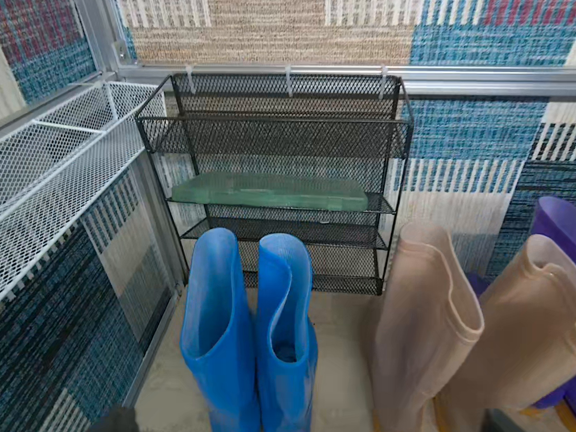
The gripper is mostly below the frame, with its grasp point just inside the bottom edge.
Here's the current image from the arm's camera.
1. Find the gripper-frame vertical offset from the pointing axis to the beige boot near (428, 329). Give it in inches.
Shift 6.2 inches down.
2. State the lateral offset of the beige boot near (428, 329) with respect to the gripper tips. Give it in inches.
About 4.8 inches to the right, I think.
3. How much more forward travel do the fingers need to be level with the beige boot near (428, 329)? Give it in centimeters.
Still 21.2 centimeters.
